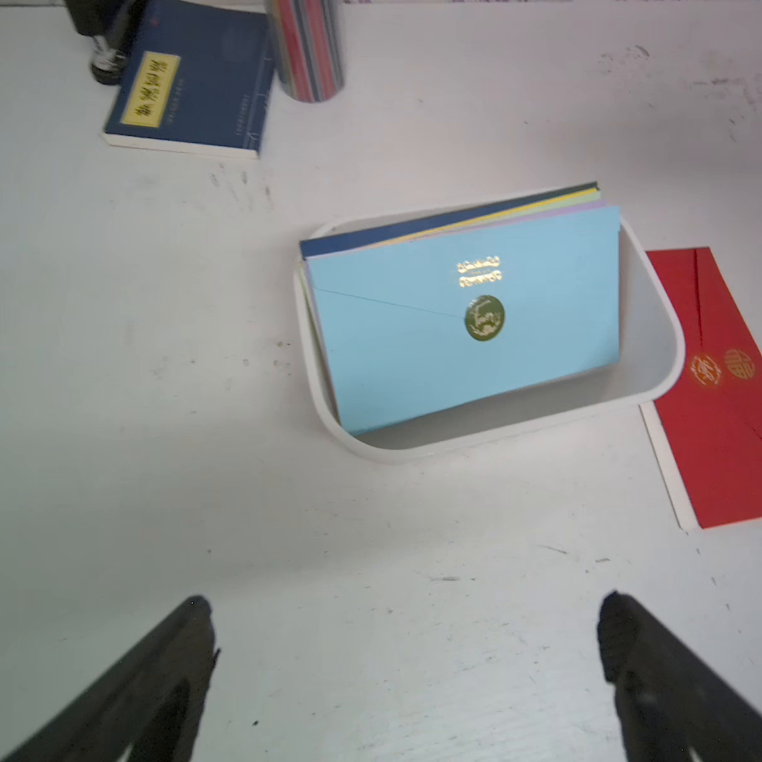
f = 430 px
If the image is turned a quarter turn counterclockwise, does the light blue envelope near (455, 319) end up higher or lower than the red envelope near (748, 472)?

Lower.

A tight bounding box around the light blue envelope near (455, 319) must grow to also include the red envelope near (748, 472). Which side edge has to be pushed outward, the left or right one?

Right.

